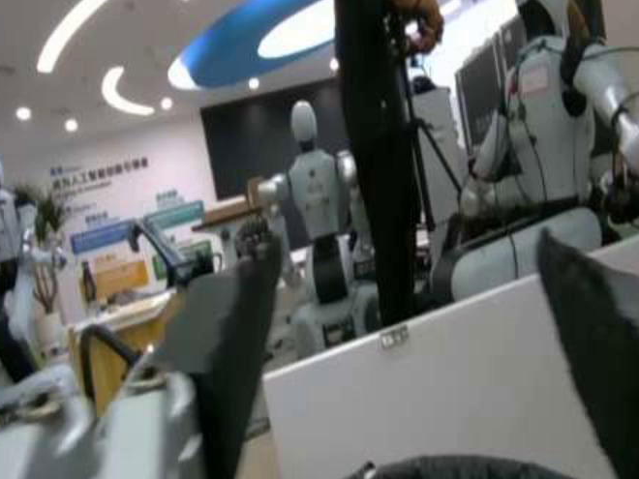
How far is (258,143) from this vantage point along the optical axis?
6.68 m

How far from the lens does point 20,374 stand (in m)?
3.15

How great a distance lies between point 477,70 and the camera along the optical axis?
3.69 meters

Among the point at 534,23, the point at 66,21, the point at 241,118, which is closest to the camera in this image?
the point at 534,23

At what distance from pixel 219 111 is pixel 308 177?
447.9 centimetres

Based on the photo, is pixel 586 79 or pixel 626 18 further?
pixel 626 18

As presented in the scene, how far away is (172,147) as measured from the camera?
6746 mm

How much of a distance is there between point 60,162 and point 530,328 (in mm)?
6856

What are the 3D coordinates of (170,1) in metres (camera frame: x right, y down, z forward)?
(-1.447, -1.764, 4.977)

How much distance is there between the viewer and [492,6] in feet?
19.91

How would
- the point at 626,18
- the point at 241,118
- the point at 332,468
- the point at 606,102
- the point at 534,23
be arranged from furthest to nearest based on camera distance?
the point at 241,118 → the point at 626,18 → the point at 534,23 → the point at 606,102 → the point at 332,468

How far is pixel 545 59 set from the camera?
4.631 feet

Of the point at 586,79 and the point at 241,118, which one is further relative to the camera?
the point at 241,118

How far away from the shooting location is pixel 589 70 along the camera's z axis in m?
1.24

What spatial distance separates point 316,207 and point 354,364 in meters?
1.84

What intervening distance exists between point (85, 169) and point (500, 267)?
6.38 m

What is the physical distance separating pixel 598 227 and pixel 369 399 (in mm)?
1049

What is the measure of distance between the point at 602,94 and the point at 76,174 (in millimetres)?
6626

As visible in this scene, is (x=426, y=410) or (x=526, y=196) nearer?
(x=426, y=410)

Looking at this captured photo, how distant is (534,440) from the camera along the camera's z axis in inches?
30.24

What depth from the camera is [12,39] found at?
188.29 inches

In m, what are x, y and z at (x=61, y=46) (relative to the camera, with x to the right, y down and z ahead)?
(-2.537, -1.428, 5.102)

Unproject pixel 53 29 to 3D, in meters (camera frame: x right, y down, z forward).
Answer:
(-2.472, -1.474, 4.841)
